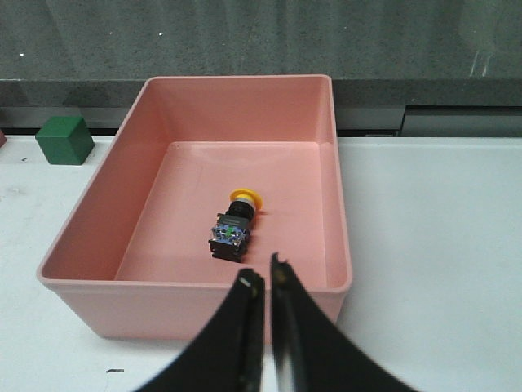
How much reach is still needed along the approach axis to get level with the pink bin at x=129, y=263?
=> Still 27.6 cm.
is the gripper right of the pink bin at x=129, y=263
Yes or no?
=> Yes.
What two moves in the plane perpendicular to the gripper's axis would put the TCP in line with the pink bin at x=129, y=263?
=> The gripper should go 14.3 cm left and 15.7 cm down.
